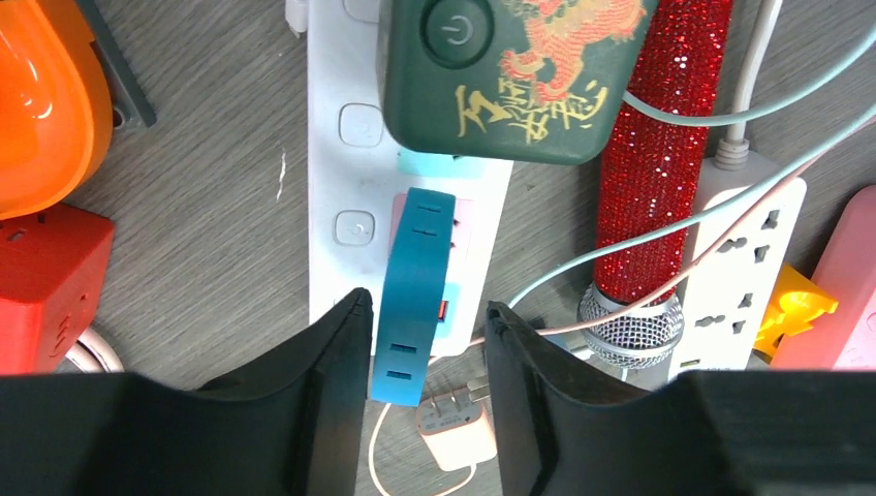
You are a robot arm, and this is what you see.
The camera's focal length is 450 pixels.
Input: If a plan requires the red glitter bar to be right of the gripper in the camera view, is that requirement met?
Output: yes
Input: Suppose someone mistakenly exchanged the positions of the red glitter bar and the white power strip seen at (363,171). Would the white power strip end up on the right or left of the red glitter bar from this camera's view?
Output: right
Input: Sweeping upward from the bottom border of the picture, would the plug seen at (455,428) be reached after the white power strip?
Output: no
